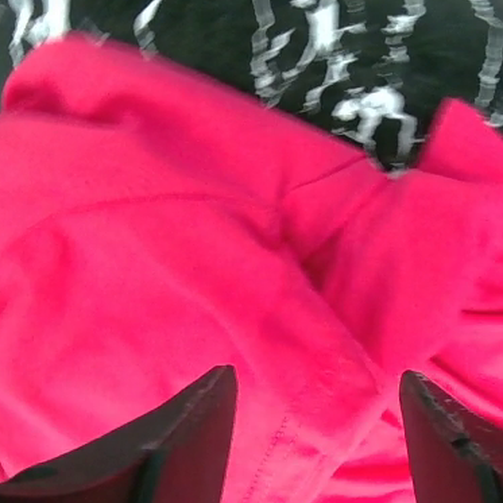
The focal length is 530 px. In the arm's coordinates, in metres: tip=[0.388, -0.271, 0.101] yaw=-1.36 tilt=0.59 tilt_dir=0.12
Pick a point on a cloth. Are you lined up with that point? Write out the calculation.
Cloth: pixel (116, 236)
Spot straight below the gripper: (312, 345)
Error right in the image ≈ -0.066 m
Error up in the image ≈ 0.037 m
Image right, in the arm's axes = (cos(yaw), sin(yaw)) = (cos(-1.36), sin(-1.36)) = (0.209, -0.978)
Image up, in the arm's axes = (-sin(yaw), cos(yaw)) = (0.978, 0.209)
Move = error right × image right + error up × image up = -0.066 × (0.209, -0.978) + 0.037 × (0.978, 0.209) = (0.022, 0.072) m
Target = tip + move = (0.388, -0.271) + (0.022, 0.072) = (0.410, -0.199) m
Distance to move = √(0.022² + 0.072²) = 0.075 m
Lined up (within 0.02 m)? 0.075 ≥ 0.02, so no
